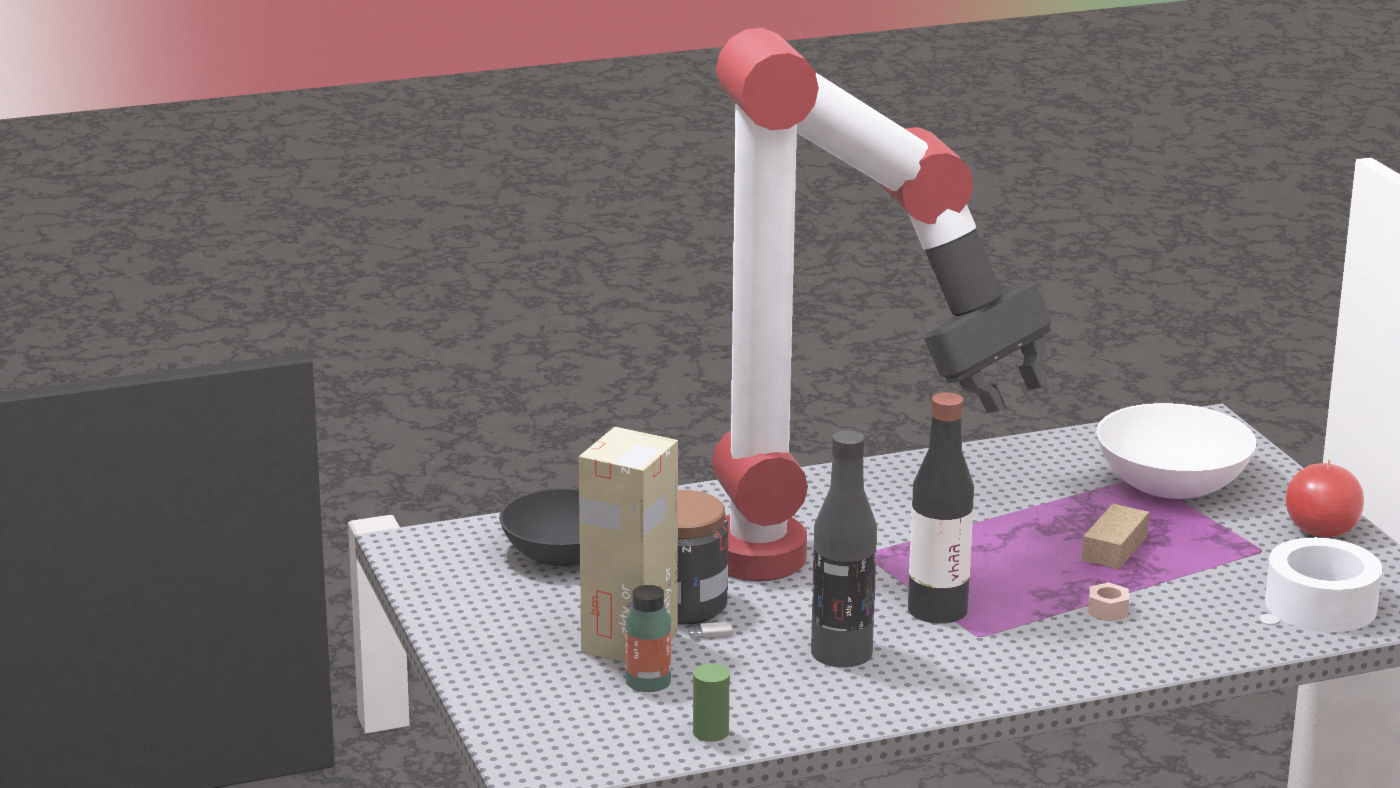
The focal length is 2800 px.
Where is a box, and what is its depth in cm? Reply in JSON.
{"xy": [1115, 536], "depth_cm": 288.4}
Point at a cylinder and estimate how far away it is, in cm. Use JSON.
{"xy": [711, 702], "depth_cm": 255.3}
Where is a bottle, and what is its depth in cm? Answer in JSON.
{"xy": [648, 641], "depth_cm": 262.8}
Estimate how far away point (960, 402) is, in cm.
269.9
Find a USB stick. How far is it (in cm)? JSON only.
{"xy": [711, 630], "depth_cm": 274.1}
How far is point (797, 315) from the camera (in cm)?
585.9
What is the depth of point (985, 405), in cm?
289.6
